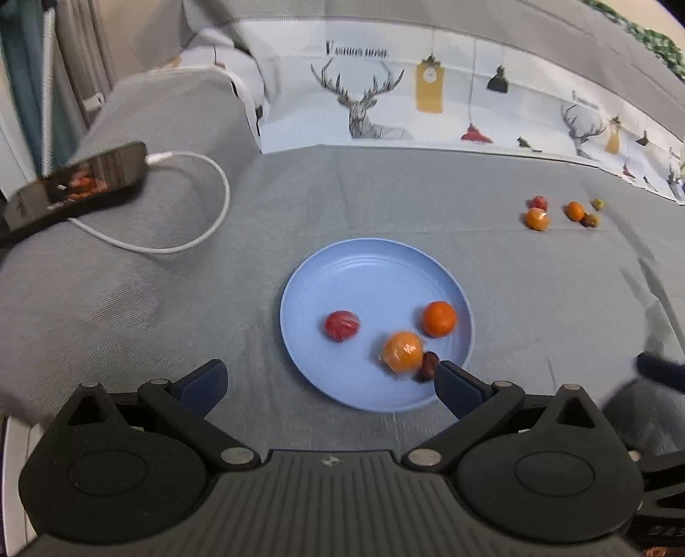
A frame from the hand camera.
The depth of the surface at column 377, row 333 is 12.8 inches.
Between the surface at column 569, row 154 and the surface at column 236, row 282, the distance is 32.7 inches.
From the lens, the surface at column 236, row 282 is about 12.6 inches away.
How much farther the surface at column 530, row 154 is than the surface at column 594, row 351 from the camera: 10.0 inches.
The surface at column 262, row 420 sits 9.8 inches from the camera.
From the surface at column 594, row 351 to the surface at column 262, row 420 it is 16.6 inches.
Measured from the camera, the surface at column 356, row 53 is 20.0 inches away.
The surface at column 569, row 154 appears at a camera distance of 23.6 inches.
